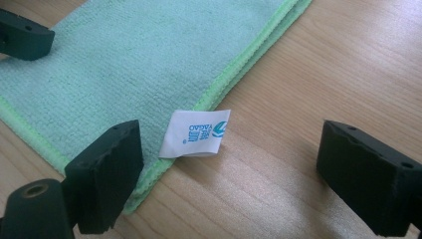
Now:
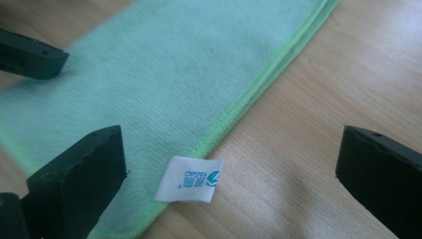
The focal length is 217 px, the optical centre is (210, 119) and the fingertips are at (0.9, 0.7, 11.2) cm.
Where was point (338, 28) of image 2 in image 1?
out of view
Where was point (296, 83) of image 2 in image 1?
[301, 41]
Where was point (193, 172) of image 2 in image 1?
[198, 126]
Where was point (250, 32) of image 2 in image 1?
out of view
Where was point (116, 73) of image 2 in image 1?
[111, 35]
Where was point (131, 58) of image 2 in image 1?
[127, 22]
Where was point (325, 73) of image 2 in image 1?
[331, 31]
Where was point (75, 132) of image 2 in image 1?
[71, 95]
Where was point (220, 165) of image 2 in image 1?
[226, 115]
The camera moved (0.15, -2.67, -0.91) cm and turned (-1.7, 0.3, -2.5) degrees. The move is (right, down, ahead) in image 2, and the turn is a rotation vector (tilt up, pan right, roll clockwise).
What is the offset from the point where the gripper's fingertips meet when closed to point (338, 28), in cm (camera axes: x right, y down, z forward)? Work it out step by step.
Same point in image 1: out of view, so can't triangulate
Estimated depth ≈ 17.0 cm
Right of the camera ≈ 10.2 cm
Down from the camera ≈ -7.2 cm
Offset = (right, down, depth) − fingertips = (10.2, -7.2, 17.0) − (0.9, 0.7, 11.2) = (9.3, -7.9, 5.8) cm
Would the fingertips close on that exact spot? no
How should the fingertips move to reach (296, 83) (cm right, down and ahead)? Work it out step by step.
Same point in image 1: (301, 41)
Lens distortion: small
Corrected for the turn = (301, 41) rotated by (1.7, -0.3, 2.5) degrees = (304, 38)
Disparity in y = 38 − 83 = -45 px
Pixels from centre = 38 − 119 = -81 px
Depth = (focal length × move down − pixels from centre × move ahead) / disparity = (217 × (-2.67) − (-81) × (-0.91)) / (-45) = (-579.39 − 73.71) / (-45) = -653.1 / (-45) = 14.5 cm
Right of the camera = (x − centre x) × depth / focal length = (296 − 210) × 14.5 / 217 = 5.7 cm
Down from the camera = (y − centre y) × depth / focal length = (83 − 119) × 14.5 / 217 = -2.4 cm
Offset = (right, down, depth) − fingertips = (5.7, -2.4, 14.5) − (0.9, 0.7, 11.2) = (4.8, -3.1, 3.3) cm
Would the fingertips close on that exact spot? no
